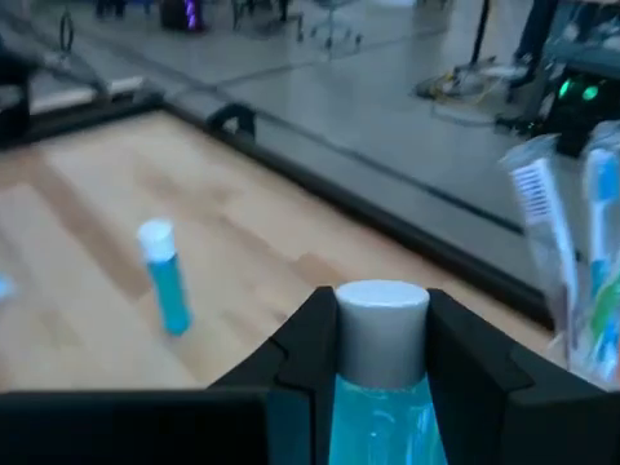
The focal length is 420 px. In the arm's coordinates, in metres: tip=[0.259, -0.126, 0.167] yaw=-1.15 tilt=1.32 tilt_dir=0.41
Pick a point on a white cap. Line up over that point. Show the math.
White cap: pixel (381, 317)
Going straight down, the gripper lands at: (380, 304)
Gap right in the picture ≈ -0.002 m
Gap up in the picture ≈ -0.017 m
Picture right, in the arm's axes = (cos(yaw), sin(yaw)) = (cos(-1.15), sin(-1.15)) = (0.408, -0.913)
Picture up, in the arm's axes = (-sin(yaw), cos(yaw)) = (0.913, 0.408)
Move = gap right × picture right + gap up × picture up = -0.002 × (0.408, -0.913) + (-0.017) × (0.913, 0.408) = (-0.016, -0.005) m
New position = tip + move = (0.259, -0.126) + (-0.016, -0.005) = (0.243, -0.131) m
Length of the move = √((-0.016)² + (-0.005)²) = 0.017 m
Already lined up (within 0.02 m)? 0.017 < 0.02, so yes
